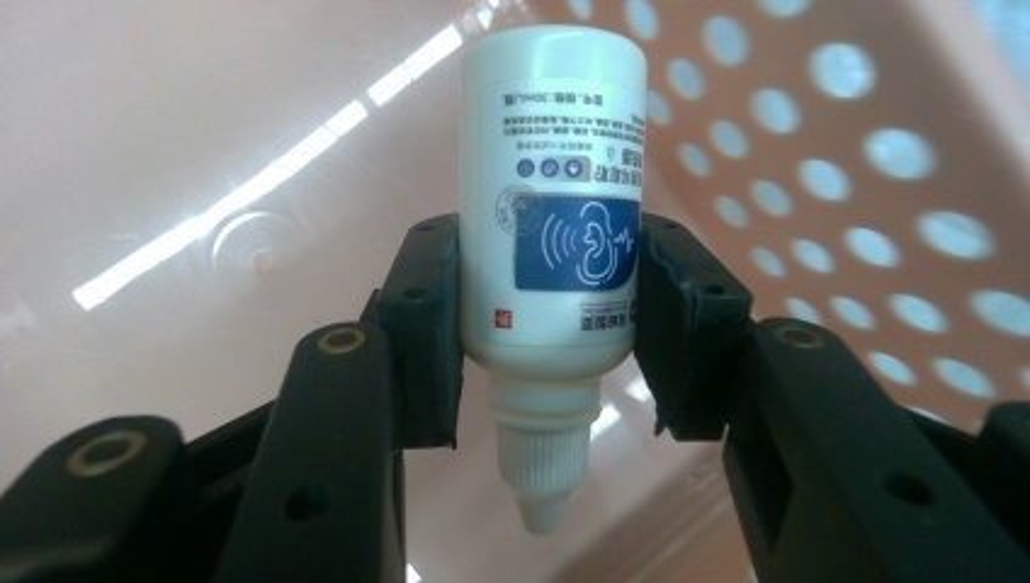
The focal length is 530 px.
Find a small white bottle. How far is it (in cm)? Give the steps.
Position in the image: (555, 78)
Opposite edges: (463, 278), (636, 282)
Size in the image = sqrt((636 - 463)^2 + (282 - 278)^2) = 173 px
Physical size ≈ 3.1 cm
Depth = focal length * physical size / size in the image = 530 * 3.1 / 173 = 9.5 cm
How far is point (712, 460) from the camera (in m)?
0.145
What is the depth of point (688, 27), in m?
0.096
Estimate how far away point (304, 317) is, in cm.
13.4
